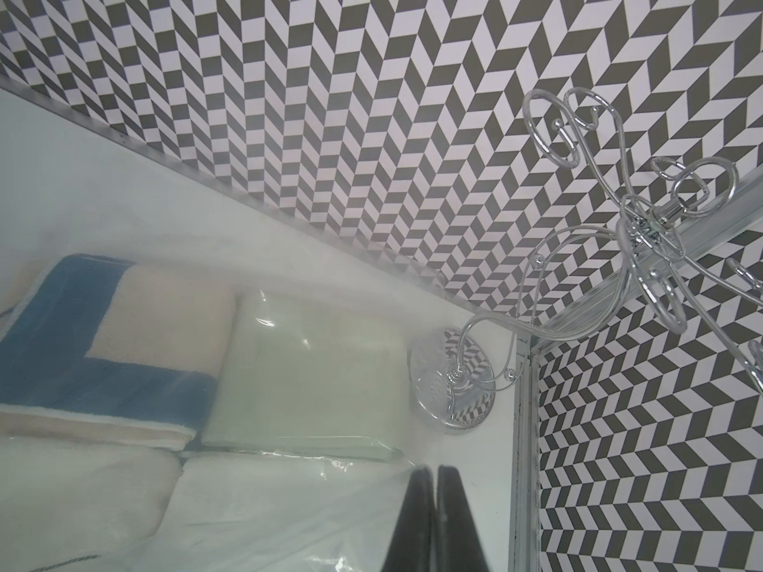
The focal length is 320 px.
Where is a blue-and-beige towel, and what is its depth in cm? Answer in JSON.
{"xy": [101, 360], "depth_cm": 31.5}
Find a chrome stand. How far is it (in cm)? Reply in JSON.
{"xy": [444, 376], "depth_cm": 49.5}
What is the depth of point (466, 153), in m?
0.39
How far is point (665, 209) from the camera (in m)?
0.38
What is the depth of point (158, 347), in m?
0.34
